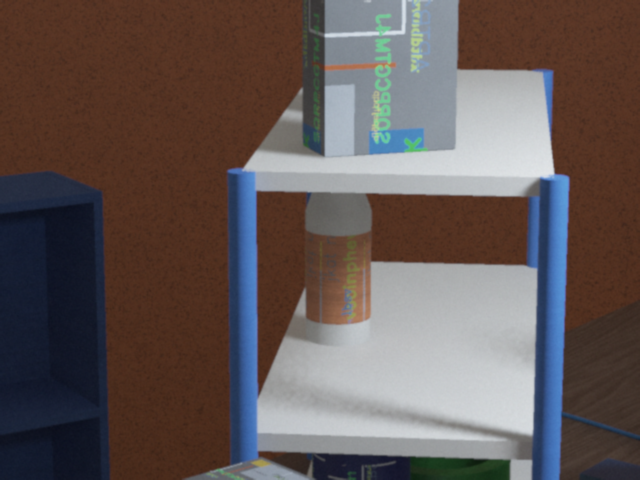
How far does the surface at (294, 52) sit from the surface at (335, 288) (centimeters)? A rough figure will do. Say it as you would aloud. two hundred forty-nine centimetres
please estimate depth for the bottle at pixel (338, 269)
Answer in centimeters. A rough figure will do. Say it as you would aloud. one hundred twenty-four centimetres
What's the range from the camera to the surface at (147, 310) (centimeters)? A rough figure will do. Say it as you would aloud. three hundred ninety centimetres
